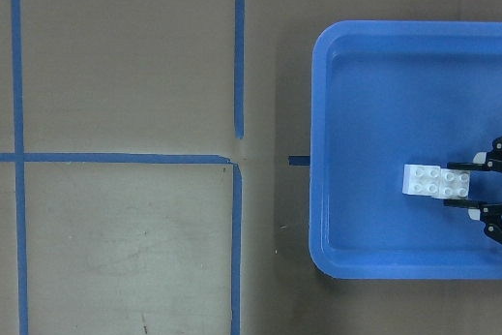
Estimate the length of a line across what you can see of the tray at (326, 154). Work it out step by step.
Real size ~ 26.4 cm
Edge pixels: (433, 22), (433, 278)
Size in pixels = 278 - 22 = 256 px
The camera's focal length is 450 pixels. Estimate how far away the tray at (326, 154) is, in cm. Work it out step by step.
Depth = focal length * real size / size in pixels = 450 * 26.4 / 256 = 46.4 cm
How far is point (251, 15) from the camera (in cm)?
48.3
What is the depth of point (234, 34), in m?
0.484
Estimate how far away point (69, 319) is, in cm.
51.2
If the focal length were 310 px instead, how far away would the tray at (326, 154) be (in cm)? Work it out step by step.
Depth = focal length * real size / size in pixels = 310 * 26.4 / 256 = 32.0 cm
